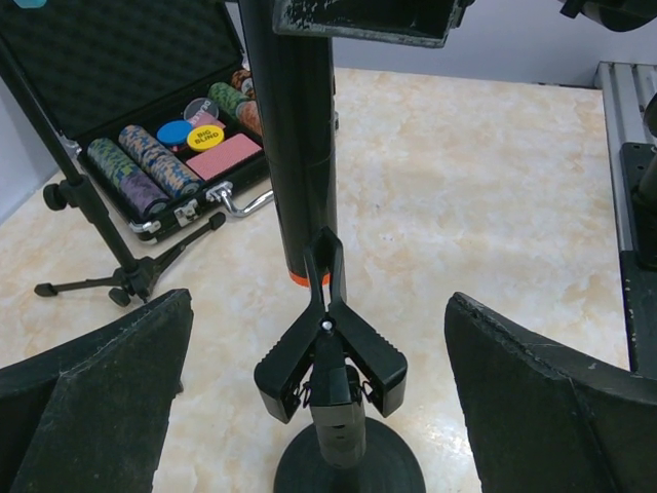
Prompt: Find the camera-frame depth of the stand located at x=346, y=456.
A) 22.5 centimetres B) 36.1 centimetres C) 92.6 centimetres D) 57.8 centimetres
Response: A) 22.5 centimetres

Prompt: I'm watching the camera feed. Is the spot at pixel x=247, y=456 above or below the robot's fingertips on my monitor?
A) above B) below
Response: B) below

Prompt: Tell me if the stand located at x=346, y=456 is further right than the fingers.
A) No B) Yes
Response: B) Yes

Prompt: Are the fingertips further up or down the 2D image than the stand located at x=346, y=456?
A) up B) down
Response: A) up

